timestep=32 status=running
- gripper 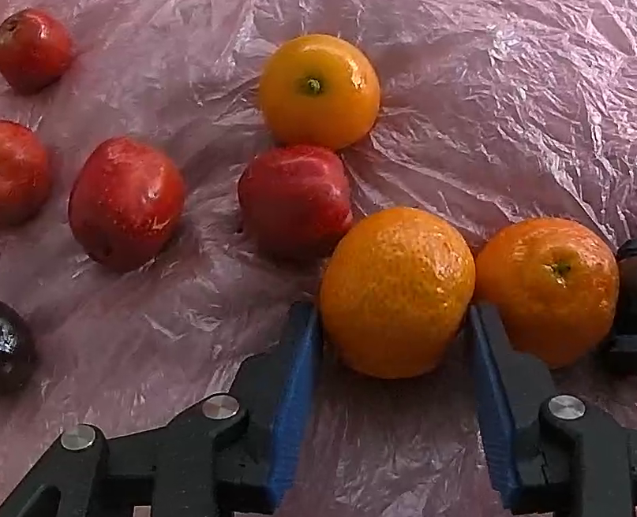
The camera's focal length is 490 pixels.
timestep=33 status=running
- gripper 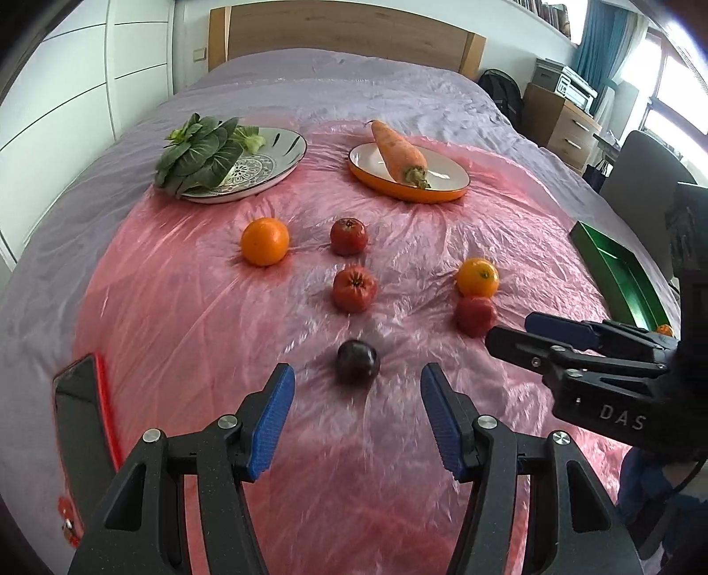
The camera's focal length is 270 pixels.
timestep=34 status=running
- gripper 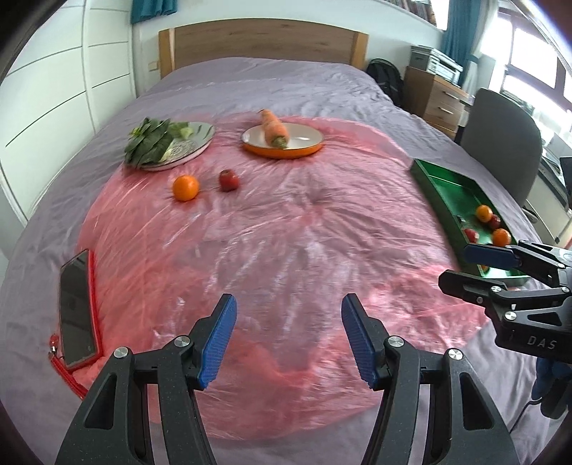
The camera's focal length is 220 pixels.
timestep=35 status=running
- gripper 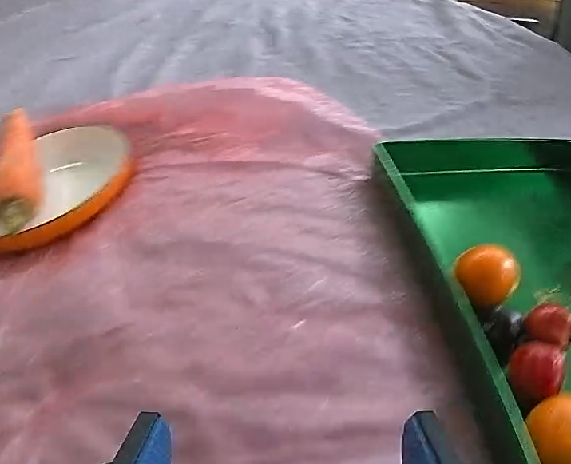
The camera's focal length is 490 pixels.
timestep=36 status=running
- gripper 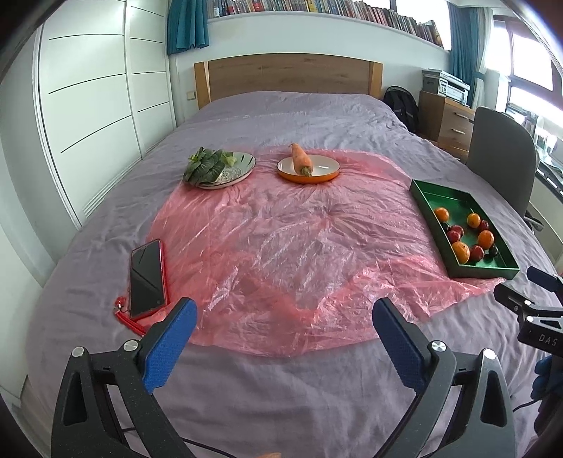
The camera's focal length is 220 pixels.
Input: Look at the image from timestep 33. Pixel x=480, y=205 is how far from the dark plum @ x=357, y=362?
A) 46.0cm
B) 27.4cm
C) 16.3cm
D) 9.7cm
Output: B
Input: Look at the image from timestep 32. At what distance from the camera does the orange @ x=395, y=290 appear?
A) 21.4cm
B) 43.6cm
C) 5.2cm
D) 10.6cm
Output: D
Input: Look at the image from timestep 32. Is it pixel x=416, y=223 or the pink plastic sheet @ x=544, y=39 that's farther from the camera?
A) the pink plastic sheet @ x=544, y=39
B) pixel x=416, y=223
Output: A
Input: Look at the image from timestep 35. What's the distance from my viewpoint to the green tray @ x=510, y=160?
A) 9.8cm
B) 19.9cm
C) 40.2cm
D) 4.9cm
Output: C
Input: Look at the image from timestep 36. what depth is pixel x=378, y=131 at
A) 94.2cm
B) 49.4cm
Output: A
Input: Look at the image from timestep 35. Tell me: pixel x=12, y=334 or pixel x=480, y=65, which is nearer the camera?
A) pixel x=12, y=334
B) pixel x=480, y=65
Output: A
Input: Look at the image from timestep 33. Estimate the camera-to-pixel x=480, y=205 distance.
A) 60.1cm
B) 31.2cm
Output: B
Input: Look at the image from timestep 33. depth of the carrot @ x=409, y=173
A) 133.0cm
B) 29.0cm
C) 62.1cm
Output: B
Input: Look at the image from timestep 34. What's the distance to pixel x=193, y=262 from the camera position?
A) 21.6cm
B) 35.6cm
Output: A
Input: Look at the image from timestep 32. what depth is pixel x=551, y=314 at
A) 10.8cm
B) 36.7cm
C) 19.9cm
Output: A
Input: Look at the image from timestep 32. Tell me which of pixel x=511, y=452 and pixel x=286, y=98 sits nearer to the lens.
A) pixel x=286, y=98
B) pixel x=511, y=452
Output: B
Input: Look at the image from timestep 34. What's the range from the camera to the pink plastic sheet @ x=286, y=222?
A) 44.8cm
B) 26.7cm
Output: B
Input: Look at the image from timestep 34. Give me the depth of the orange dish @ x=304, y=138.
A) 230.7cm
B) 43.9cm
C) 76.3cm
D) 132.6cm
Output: B
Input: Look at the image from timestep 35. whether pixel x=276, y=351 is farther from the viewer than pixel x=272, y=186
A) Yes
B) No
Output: B
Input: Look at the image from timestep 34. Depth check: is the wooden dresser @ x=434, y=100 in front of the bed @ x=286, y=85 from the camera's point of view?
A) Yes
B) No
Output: B
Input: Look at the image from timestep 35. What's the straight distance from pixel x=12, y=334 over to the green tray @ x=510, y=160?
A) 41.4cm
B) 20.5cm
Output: A
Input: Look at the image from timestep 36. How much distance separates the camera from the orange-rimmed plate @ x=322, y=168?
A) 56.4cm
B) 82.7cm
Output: A
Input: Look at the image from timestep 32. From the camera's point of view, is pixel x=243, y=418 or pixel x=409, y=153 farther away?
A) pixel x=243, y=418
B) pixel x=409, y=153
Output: B
